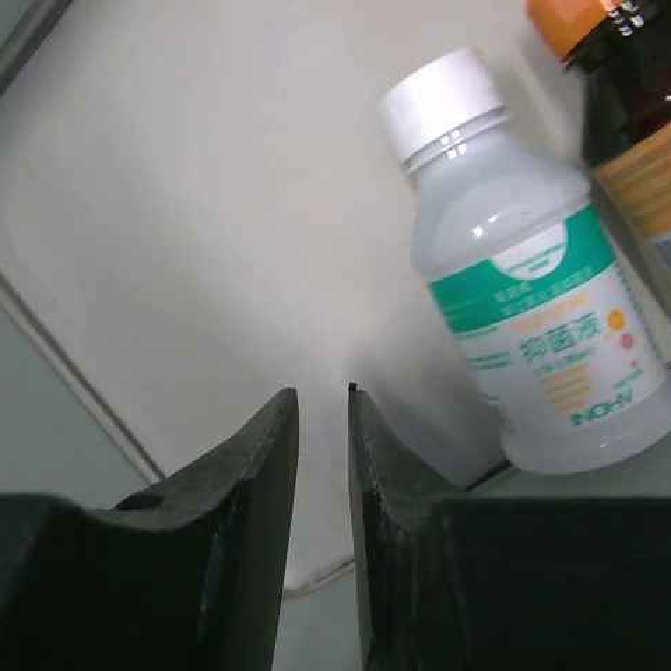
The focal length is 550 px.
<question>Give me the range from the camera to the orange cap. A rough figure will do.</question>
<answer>12 centimetres.</answer>
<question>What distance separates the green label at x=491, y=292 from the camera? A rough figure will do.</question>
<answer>The green label at x=491, y=292 sits about 12 centimetres away.</answer>
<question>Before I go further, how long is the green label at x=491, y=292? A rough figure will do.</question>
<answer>I'd guess 4 centimetres.</answer>
